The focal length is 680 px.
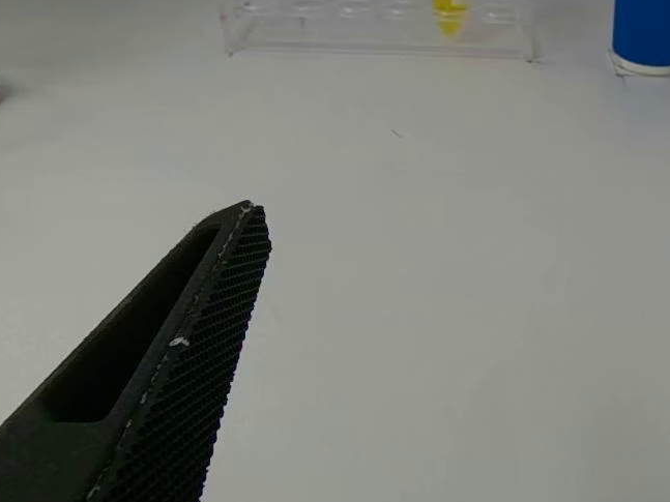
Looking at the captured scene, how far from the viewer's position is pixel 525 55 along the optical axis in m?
0.50

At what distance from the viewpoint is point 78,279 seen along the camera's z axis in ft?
1.12

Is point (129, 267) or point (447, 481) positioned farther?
point (129, 267)

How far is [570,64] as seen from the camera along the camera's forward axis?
49.3cm

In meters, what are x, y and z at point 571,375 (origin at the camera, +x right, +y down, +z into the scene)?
(0.096, 0.051, 0.264)

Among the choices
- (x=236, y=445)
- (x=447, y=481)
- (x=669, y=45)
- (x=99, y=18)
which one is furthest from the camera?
(x=99, y=18)

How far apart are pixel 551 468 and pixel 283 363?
0.12m

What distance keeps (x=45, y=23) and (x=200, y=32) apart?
0.14m

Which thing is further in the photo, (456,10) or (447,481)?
(456,10)

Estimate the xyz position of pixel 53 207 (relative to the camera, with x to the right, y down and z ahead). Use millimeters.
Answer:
(-145, -23, 391)

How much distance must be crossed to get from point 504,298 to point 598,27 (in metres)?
0.36

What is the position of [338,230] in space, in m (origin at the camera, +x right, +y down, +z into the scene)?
(0.003, -0.011, 0.355)

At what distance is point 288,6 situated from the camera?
560 mm

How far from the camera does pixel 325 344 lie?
0.29m

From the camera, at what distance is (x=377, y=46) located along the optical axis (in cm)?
52.8

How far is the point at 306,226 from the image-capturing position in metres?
0.36

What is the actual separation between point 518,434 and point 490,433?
0.035ft

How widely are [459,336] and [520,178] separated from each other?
13.1cm

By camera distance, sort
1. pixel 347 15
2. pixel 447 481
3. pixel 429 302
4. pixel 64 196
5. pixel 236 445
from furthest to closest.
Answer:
pixel 347 15
pixel 64 196
pixel 429 302
pixel 236 445
pixel 447 481

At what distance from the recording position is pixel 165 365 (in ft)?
0.30

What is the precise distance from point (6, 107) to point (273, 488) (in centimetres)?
35.6

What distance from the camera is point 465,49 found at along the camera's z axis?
512 mm

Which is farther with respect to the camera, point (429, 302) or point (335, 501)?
point (429, 302)
